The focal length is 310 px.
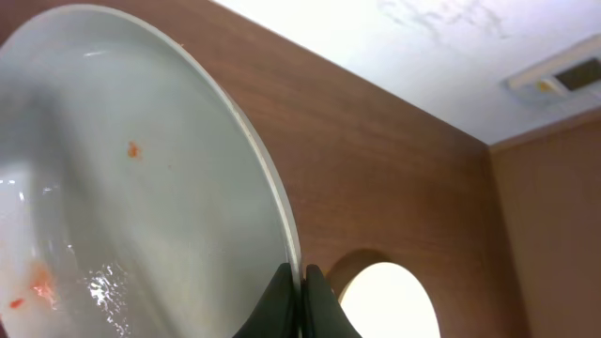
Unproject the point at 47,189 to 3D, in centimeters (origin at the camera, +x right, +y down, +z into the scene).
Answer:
(-12.6, 1.1, 15.1)

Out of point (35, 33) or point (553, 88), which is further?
point (553, 88)

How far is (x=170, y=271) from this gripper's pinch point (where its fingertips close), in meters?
0.071

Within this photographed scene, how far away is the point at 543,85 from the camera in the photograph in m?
0.514

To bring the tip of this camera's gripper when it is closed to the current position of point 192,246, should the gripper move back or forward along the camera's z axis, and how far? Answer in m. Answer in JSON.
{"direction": "forward", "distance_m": 0.031}

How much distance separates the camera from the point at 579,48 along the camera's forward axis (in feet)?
1.440

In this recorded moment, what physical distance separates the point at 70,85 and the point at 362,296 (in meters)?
0.352

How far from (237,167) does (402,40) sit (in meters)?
0.432

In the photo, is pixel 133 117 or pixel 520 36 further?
pixel 520 36

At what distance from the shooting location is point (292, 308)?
0.071 meters

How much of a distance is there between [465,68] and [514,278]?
43.6 centimetres

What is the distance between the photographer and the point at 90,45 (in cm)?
11.8

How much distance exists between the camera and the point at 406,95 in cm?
57.3

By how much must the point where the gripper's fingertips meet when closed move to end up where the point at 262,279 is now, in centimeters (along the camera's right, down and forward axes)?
(-1.3, 0.6, 1.6)

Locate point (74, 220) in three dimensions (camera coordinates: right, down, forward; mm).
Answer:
(-112, 26, 152)

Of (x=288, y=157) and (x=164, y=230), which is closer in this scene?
(x=164, y=230)

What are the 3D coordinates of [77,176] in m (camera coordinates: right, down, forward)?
(-0.106, 0.004, 0.145)

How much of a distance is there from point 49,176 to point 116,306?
0.241ft

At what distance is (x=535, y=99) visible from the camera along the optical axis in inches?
21.77

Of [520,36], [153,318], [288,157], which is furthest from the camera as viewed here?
[520,36]

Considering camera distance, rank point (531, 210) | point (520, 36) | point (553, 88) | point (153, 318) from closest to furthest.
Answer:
point (153, 318) < point (520, 36) < point (553, 88) < point (531, 210)

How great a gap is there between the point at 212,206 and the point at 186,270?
37 millimetres

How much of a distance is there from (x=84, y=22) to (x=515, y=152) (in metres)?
0.812

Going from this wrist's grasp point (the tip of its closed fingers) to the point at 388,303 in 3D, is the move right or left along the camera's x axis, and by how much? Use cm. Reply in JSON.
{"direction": "right", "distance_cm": 11.7}

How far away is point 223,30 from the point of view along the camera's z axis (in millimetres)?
392

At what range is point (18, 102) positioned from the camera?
0.144 metres

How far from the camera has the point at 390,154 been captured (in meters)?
0.508
